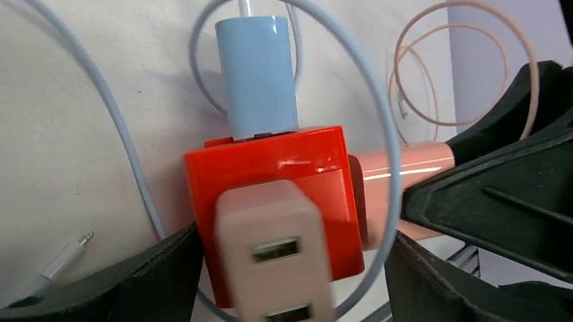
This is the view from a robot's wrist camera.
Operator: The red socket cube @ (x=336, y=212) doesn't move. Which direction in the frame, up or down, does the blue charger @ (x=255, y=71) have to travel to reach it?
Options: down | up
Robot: down
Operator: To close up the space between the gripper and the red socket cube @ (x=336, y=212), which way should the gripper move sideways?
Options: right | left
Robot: right
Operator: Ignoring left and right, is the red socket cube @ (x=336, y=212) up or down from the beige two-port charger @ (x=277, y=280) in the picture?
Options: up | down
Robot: up
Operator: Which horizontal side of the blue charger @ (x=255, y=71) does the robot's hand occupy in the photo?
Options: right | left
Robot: right
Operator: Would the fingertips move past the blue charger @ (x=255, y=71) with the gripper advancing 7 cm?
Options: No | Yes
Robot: Yes
